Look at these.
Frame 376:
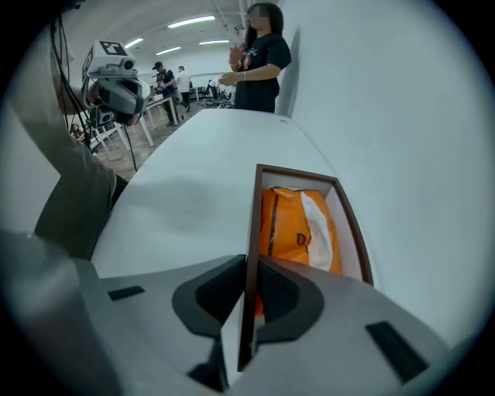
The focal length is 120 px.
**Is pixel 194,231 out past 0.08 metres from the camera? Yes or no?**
yes

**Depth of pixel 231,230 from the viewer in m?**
~0.189 metres

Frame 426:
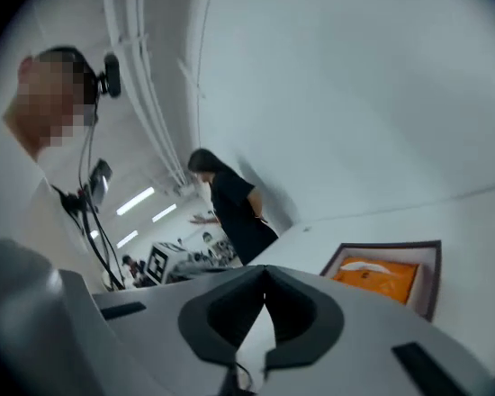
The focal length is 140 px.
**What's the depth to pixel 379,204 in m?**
~0.349 metres

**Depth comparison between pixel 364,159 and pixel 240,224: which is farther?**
pixel 240,224

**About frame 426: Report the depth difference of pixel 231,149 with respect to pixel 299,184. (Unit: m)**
~0.382 metres

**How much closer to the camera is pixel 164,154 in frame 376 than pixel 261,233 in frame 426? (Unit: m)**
0.591 metres

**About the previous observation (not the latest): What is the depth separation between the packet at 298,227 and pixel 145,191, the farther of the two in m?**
~0.090 metres

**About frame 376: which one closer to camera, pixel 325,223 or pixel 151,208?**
pixel 325,223

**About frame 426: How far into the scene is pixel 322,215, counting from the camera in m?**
~0.630 metres

